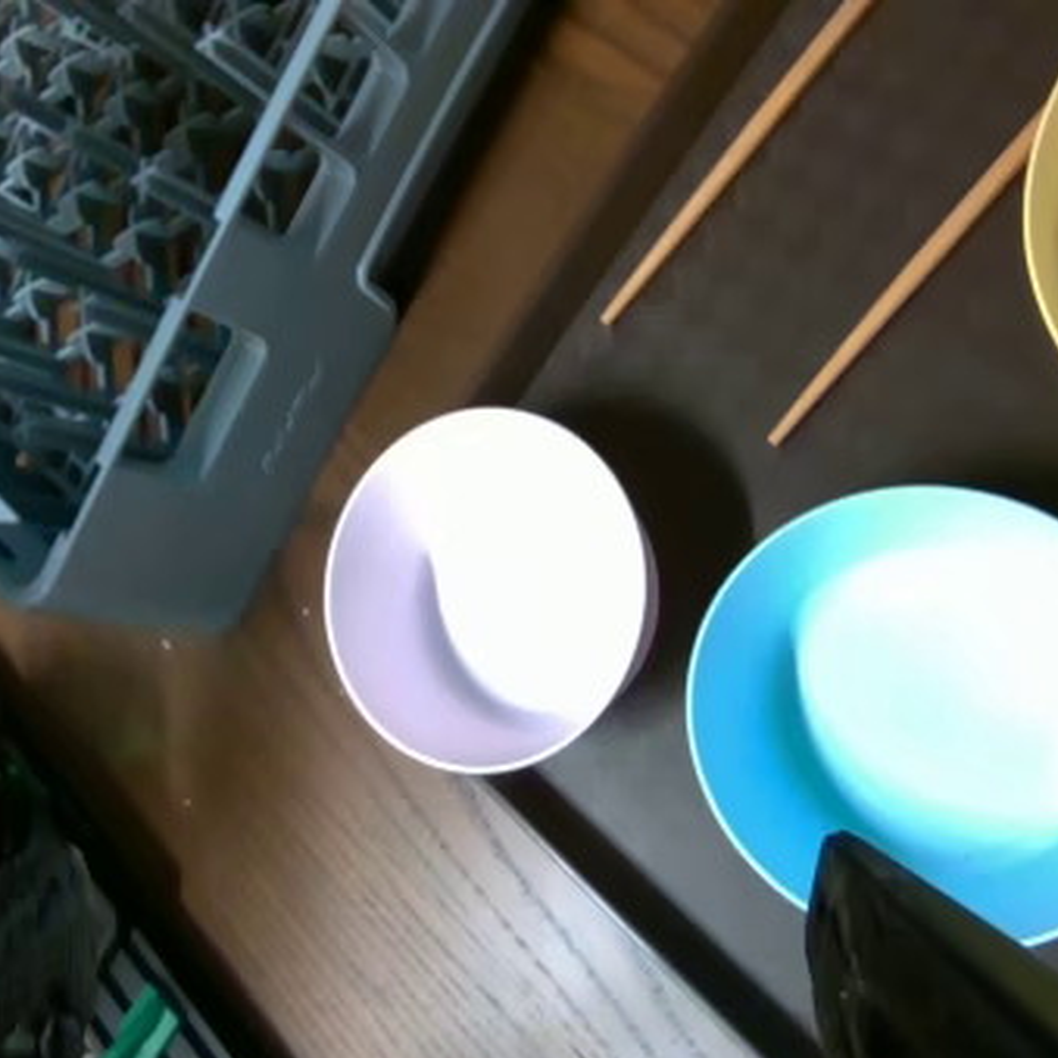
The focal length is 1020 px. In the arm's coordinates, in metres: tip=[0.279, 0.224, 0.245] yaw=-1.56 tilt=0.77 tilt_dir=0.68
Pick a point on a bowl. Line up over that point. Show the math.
Bowl: at (944, 700)
Where the gripper would land: (857, 777)
Offset right in the picture ≈ 0.025 m
Offset up in the picture ≈ 0.023 m
Picture right, in the arm's axes = (cos(yaw), sin(yaw)) = (cos(-1.56), sin(-1.56)) = (0.011, -1.000)
Picture up, in the arm's axes = (-sin(yaw), cos(yaw)) = (1.000, 0.011)
Move = offset right * picture right + offset up * picture up = 0.025 * (0.011, -1.000) + 0.023 * (1.000, 0.011) = (0.023, -0.025) m
Goal = tip + move = (0.279, 0.224) + (0.023, -0.025) = (0.302, 0.199) m
Distance to move = sqrt(0.023^2 + (-0.025)^2) = 0.034 m
Lined up before moving (within 0.02 m)? 0.034 >= 0.02, so no
